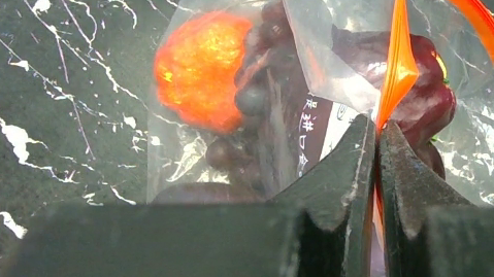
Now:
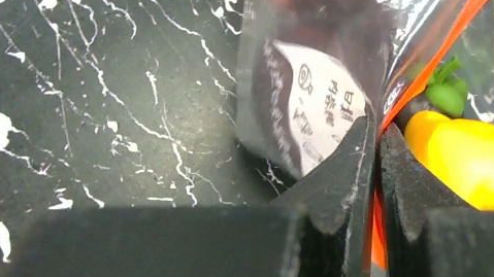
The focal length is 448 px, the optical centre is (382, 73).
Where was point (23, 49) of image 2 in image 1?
[25, 58]
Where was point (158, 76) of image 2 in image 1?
hidden
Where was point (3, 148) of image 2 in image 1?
[24, 161]
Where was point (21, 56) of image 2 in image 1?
[24, 64]
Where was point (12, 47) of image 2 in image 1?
[14, 57]
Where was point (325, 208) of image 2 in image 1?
on the gripper
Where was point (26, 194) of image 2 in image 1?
[55, 204]
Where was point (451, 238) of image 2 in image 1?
on the gripper
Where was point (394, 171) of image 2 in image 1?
on the gripper
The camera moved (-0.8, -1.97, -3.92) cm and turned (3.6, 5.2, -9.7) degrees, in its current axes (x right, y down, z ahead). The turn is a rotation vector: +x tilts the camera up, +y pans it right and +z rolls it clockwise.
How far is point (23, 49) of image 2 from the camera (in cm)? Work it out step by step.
Same point in image 1: (25, 58)
Lens distortion: too large to triangulate
Estimated depth ≈ 32.7 cm
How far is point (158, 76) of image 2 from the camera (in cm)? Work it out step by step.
Same point in image 1: hidden, so can't triangulate
Estimated depth ≈ 35.8 cm
